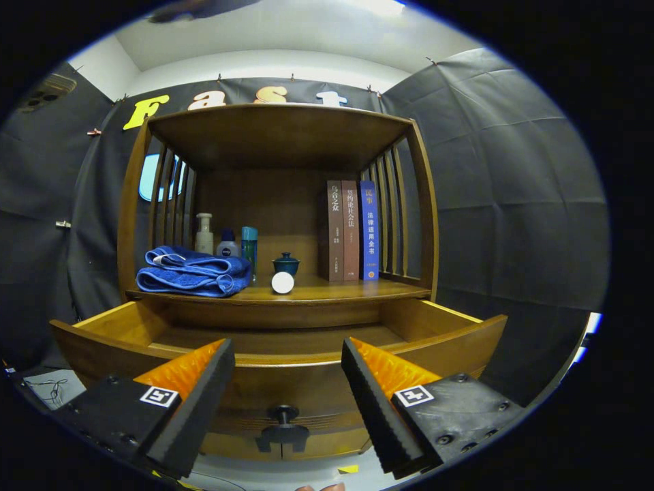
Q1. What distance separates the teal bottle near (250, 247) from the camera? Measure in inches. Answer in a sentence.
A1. In camera coordinates, the teal bottle near (250, 247) has a depth of 19.8 in.

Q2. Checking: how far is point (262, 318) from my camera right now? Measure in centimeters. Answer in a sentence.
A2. In camera coordinates, point (262, 318) has a depth of 43.8 cm.

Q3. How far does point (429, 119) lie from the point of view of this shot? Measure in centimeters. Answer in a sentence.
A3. Point (429, 119) is at a depth of 88.7 cm.

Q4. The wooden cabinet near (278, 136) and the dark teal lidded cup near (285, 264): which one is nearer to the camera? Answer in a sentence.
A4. Comparing how far the wooden cabinet near (278, 136) and the dark teal lidded cup near (285, 264) are from the camera, the nearer is the wooden cabinet.

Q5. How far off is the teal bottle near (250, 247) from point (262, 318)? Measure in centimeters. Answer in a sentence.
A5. From point (262, 318) to the teal bottle near (250, 247) it is 19.1 cm.

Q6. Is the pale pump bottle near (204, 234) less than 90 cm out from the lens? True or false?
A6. true

